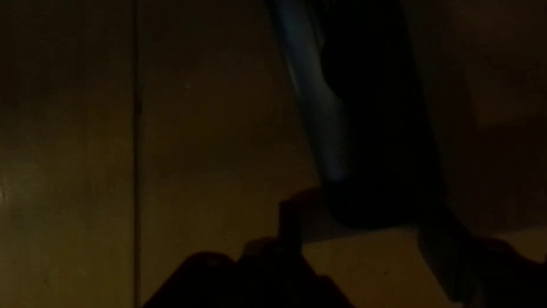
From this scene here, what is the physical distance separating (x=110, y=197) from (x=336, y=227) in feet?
0.29

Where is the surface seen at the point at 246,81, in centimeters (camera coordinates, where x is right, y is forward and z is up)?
(-1.0, 15.4, 2.6)

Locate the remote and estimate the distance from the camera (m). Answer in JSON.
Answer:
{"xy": [368, 92], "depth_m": 0.138}

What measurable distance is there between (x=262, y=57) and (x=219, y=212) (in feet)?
0.20

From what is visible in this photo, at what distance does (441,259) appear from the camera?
5.65 inches

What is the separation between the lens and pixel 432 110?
155 mm

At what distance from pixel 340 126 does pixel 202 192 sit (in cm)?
5.9

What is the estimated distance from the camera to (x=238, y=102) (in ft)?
0.51

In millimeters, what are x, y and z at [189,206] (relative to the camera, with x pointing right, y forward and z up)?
(-32, 165, -20)

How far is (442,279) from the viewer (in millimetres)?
143

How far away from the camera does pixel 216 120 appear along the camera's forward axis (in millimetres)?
158

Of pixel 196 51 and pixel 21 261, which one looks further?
pixel 21 261

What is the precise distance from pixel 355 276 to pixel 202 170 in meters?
0.07

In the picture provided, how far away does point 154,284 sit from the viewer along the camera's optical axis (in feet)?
0.57

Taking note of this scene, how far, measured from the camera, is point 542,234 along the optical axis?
0.16m

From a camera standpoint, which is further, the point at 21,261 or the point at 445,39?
the point at 21,261

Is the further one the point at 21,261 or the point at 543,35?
the point at 21,261

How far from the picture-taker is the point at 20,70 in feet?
0.51
